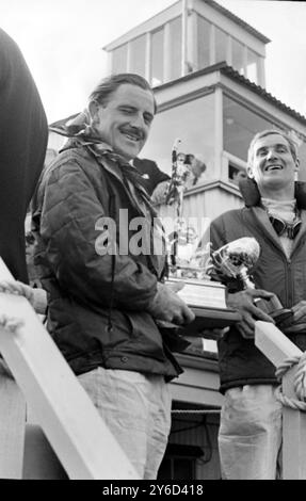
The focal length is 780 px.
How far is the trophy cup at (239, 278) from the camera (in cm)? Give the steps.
Edge pixels: (236, 239), (279, 326)
True size ~ 28.7 cm
Apparent size = sqrt((279 - 236)**2 + (326 - 239)**2) = 97 px
Depth = focal length * true size / apparent size = 780 * 28.7 / 97 = 230.8 cm
